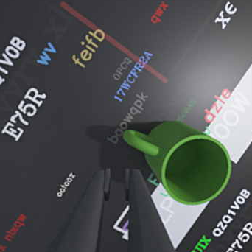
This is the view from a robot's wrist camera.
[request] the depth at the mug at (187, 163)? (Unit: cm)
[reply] around 30.4 cm
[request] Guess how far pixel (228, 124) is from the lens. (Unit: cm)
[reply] around 30.6 cm
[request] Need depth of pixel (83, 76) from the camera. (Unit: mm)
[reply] around 272 mm
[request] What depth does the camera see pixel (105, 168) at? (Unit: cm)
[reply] around 29.5 cm
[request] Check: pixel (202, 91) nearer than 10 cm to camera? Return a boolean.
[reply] false
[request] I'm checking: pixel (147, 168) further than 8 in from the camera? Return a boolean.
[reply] true
